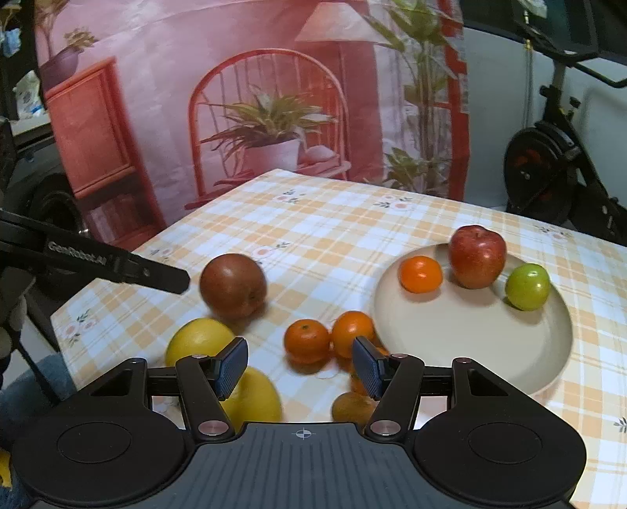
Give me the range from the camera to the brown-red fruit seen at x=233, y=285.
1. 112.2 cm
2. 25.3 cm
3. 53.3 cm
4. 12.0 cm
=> 2. 25.3 cm
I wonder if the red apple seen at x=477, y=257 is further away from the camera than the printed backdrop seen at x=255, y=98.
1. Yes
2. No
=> 2. No
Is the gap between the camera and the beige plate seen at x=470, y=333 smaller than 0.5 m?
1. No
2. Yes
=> 2. Yes
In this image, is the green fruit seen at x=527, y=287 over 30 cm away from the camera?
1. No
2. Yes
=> 1. No
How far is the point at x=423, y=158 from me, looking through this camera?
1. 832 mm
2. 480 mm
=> 1. 832 mm
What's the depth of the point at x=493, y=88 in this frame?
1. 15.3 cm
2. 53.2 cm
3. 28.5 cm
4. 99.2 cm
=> 4. 99.2 cm
